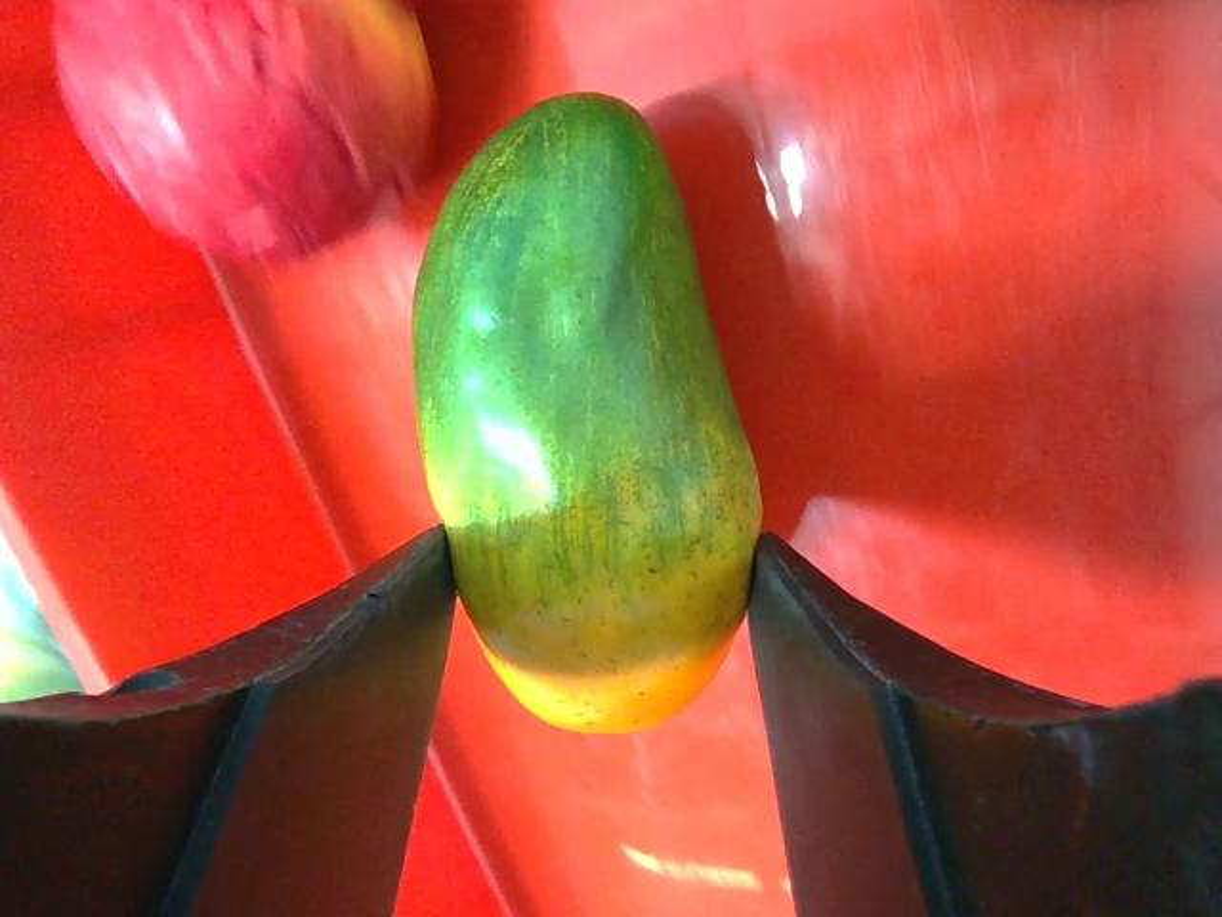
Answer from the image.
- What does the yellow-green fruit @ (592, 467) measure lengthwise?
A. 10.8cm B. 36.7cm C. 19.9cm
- A
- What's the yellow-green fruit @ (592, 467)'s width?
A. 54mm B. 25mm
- A
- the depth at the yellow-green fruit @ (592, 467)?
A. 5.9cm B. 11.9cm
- B
